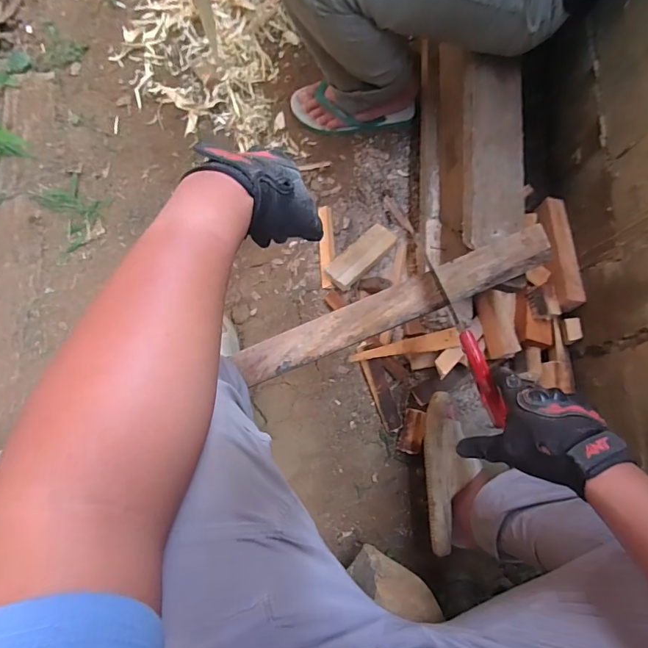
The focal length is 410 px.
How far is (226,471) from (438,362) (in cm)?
54.7

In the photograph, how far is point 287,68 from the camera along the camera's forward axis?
979 millimetres

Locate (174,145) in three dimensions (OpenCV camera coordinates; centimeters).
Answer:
(-32.2, -37.7, 96.5)

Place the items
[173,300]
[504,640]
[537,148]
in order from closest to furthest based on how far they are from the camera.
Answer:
[173,300] < [504,640] < [537,148]

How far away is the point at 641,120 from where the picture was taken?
0.681 meters

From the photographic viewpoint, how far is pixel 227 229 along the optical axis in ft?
1.018

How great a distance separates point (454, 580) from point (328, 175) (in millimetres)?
877

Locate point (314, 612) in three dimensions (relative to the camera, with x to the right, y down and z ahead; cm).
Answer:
(-0.8, 25.4, 33.6)

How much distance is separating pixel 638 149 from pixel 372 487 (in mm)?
733

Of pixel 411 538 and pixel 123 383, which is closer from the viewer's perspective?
pixel 123 383

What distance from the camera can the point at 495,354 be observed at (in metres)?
0.783

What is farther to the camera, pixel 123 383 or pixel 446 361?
pixel 446 361

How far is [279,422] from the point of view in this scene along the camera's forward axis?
0.819 metres

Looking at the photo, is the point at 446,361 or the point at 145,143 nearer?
the point at 446,361

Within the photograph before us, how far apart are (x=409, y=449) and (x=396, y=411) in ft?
0.257

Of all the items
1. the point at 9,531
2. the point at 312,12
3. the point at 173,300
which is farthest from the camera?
the point at 312,12

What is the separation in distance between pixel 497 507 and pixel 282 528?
45.3cm

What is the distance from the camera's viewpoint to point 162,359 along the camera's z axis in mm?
254

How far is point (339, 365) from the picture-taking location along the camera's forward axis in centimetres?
85.2

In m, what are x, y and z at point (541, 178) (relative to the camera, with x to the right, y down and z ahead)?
(0.485, -0.315, 0.943)

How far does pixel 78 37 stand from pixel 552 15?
0.973 meters

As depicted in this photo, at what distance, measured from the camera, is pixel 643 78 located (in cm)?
68.8

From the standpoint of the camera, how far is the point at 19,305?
2.823 feet
